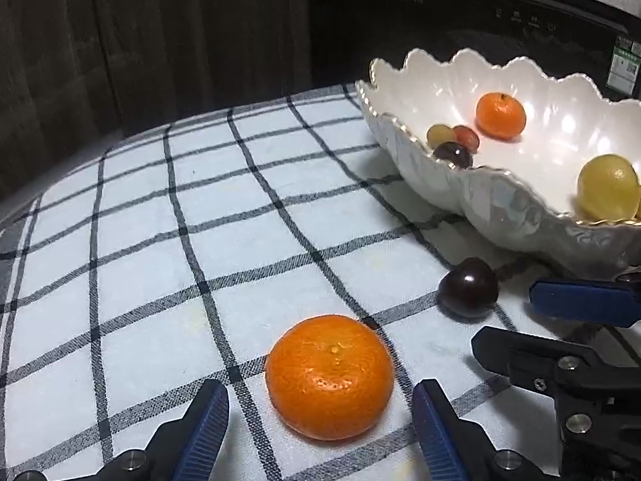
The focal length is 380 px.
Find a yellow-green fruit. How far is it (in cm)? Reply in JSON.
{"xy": [609, 193], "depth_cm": 17.9}
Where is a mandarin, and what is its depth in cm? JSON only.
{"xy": [330, 372], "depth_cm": 11.6}
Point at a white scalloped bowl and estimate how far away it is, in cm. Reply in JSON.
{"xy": [516, 196], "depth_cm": 13.3}
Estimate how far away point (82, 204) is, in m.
0.24
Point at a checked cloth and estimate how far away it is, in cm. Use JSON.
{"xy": [158, 271], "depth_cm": 19.2}
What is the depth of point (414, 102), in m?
0.27
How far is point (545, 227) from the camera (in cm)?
13.9
